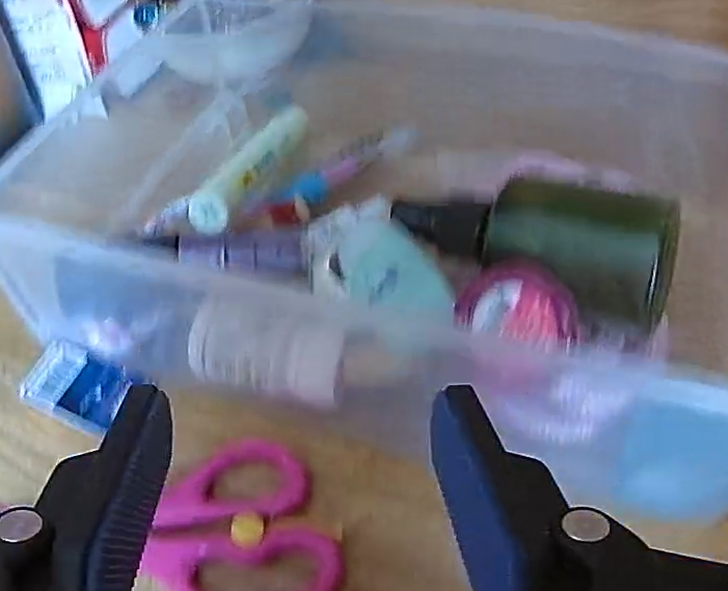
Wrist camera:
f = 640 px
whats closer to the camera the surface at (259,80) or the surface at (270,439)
the surface at (270,439)
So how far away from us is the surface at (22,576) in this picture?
6.4 centimeters
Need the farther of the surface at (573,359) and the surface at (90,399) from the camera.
the surface at (90,399)
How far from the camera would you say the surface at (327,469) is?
19.8 centimeters
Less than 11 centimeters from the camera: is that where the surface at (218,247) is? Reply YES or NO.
NO
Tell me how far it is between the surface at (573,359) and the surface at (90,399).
16.4 centimeters
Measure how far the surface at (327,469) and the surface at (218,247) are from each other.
8.2 centimeters
